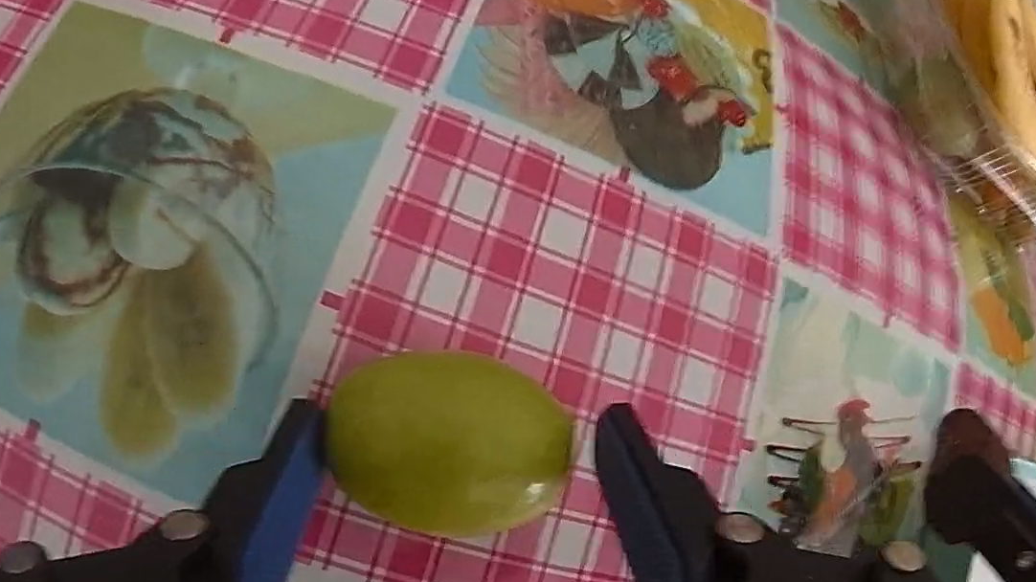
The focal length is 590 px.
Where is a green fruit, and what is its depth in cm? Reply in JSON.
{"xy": [453, 444], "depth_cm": 10.5}
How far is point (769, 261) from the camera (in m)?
0.17
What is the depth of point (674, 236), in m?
0.17
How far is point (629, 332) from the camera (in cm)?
15.8
